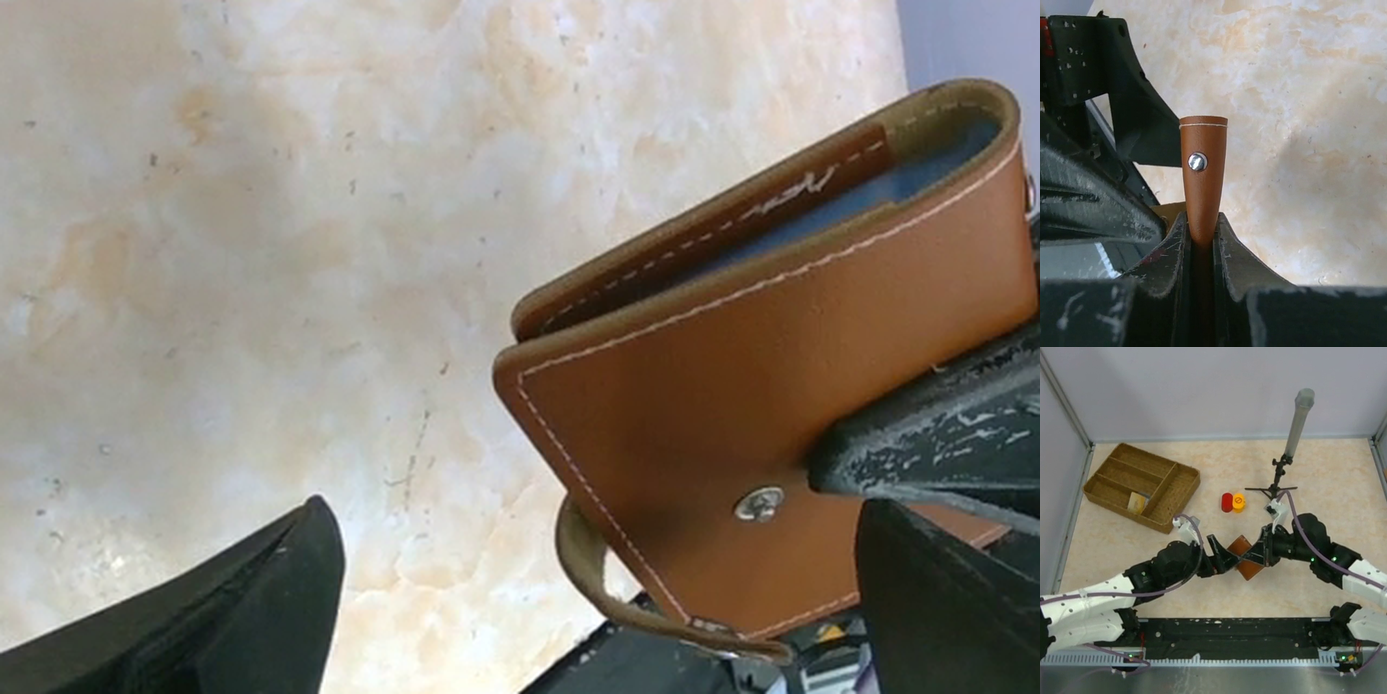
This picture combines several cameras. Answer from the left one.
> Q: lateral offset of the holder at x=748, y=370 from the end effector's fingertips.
22 mm right.
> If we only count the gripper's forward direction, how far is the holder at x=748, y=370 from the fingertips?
8 mm.
